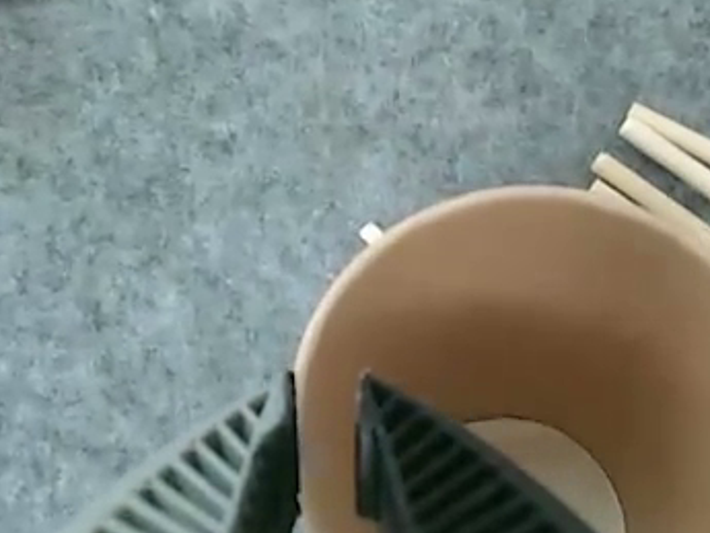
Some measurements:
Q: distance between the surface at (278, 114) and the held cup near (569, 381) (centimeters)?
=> 10 centimeters.
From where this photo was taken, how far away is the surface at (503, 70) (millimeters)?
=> 239 millimeters.
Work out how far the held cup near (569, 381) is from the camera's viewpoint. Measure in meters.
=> 0.19 meters.
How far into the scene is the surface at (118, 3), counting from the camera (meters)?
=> 0.23 meters.
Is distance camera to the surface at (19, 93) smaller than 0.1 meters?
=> No.
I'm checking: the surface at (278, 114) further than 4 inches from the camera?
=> Yes.
